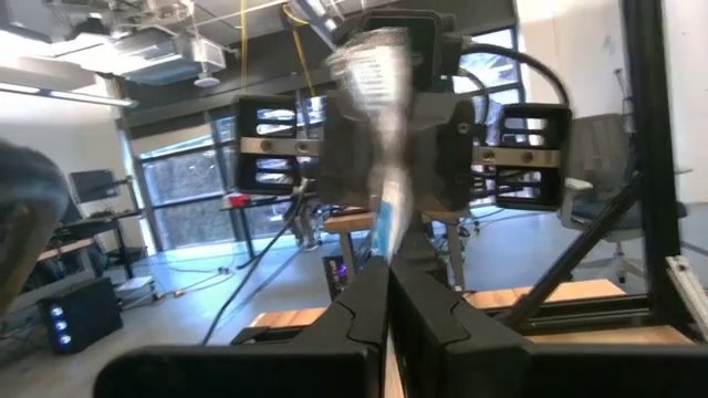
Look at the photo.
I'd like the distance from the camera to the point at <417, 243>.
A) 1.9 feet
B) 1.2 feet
A)
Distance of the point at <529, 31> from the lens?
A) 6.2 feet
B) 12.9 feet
B)
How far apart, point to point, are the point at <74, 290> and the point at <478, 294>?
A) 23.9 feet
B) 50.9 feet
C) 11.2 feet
C)
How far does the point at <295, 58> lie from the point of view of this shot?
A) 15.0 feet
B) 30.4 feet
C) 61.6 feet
A)
